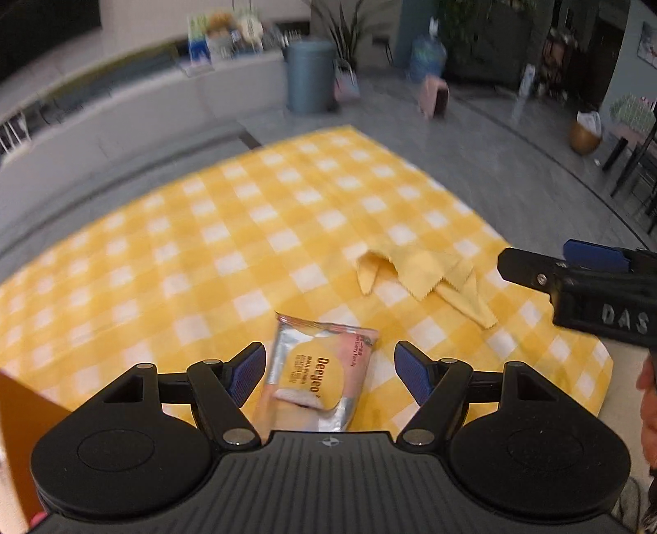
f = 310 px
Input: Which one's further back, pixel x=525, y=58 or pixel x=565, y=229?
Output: Pixel x=525, y=58.
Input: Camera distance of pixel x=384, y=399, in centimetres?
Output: 23.1 centimeters.
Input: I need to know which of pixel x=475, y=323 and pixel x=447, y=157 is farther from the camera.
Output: Pixel x=447, y=157.
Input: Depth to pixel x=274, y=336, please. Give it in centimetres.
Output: 25.4 centimeters.
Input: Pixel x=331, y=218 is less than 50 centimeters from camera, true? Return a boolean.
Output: True
